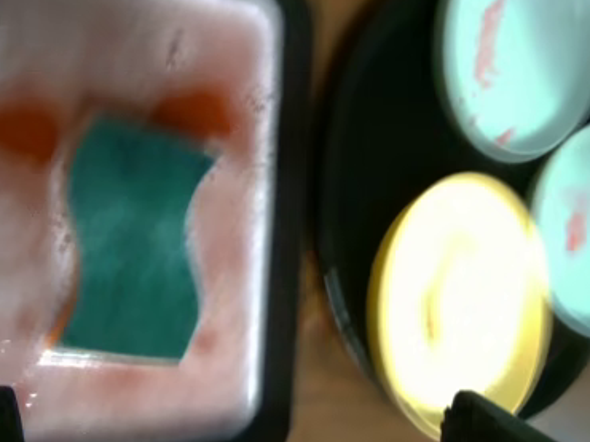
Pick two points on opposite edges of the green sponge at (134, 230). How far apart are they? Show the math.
True span ≈ 12.3 cm
Opposite edges: (124, 355), (144, 128)
Span in pixels = √((144 - 124)² + (355 - 128)²) = 228 px
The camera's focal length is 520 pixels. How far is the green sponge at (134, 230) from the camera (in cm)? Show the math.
Depth = focal length × true span / span in pixels = 520 × 12.3 / 228 = 28.1 cm
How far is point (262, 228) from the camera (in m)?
0.312
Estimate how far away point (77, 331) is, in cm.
26.7
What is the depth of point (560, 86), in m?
0.425
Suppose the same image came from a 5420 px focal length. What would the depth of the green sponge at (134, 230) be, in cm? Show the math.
Depth = focal length × true span / span in pixels = 5420 × 12.3 / 228 = 292.4 cm
